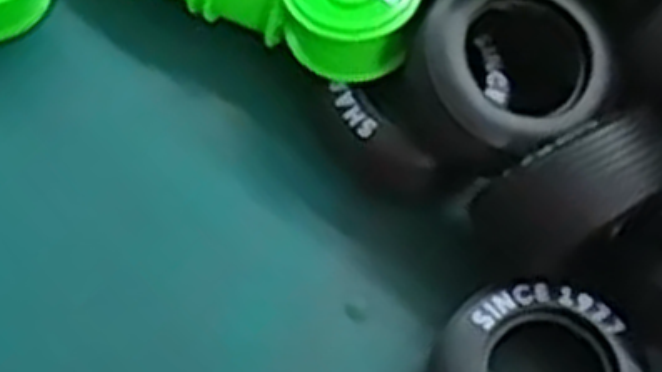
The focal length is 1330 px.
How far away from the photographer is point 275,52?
346 millimetres

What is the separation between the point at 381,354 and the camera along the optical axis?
0.327 metres

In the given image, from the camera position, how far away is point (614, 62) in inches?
12.50

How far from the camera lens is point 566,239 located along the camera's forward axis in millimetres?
298

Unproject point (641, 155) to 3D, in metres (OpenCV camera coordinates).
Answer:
(0.069, -0.007, 0.295)

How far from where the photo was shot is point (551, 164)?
0.295m

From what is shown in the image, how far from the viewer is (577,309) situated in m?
0.308

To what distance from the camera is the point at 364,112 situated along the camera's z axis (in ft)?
1.057

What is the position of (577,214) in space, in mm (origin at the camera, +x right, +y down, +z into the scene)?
(55, 6, 295)

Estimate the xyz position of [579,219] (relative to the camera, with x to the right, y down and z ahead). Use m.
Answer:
(0.055, 0.007, 0.295)

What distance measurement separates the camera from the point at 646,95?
312 mm

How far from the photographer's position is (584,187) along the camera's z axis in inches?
11.57

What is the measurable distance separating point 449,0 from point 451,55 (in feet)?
0.047
